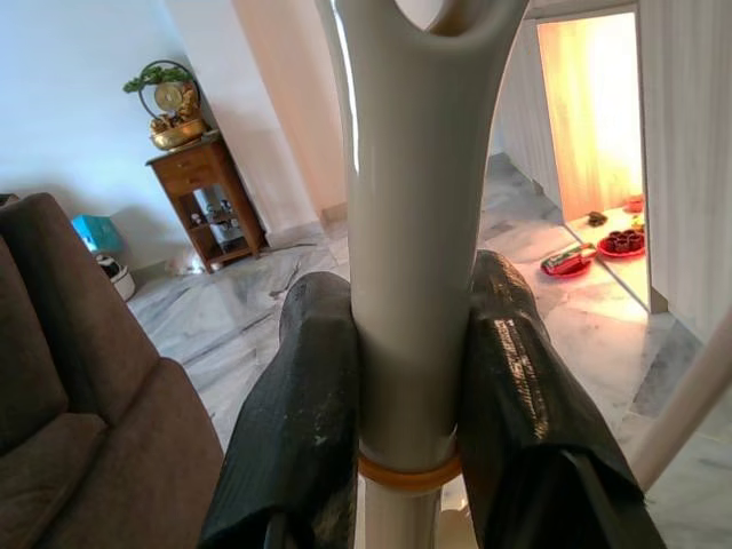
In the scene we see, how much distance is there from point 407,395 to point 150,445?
0.898 metres

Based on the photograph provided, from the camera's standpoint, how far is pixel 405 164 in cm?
6.3

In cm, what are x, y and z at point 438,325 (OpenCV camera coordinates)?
(1.1, 0.8, 7.3)

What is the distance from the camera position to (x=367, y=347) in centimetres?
7.7

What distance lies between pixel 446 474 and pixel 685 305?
1186 mm

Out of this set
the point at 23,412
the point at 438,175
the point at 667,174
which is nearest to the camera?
the point at 438,175

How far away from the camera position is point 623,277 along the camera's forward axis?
53.51 inches

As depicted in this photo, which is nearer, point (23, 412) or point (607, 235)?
point (23, 412)

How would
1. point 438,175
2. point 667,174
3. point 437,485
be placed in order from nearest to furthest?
point 438,175
point 437,485
point 667,174

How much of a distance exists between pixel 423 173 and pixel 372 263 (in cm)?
1.7

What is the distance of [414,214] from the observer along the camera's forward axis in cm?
6.6

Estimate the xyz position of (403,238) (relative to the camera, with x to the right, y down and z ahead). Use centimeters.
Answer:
(0.5, -0.5, 6.8)

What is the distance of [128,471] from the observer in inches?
31.17

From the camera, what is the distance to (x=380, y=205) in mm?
68

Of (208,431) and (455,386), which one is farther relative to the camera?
(208,431)

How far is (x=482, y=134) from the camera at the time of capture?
2.53 inches

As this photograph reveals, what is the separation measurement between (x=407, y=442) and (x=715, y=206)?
0.983m

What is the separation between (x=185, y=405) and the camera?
93.5 centimetres

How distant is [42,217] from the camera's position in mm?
797

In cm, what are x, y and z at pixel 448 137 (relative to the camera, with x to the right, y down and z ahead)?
(1.1, -1.8, 6.1)

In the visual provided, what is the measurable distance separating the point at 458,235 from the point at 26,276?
2.968 ft

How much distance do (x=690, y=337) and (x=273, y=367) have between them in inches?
51.38

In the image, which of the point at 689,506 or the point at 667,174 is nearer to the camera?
the point at 689,506
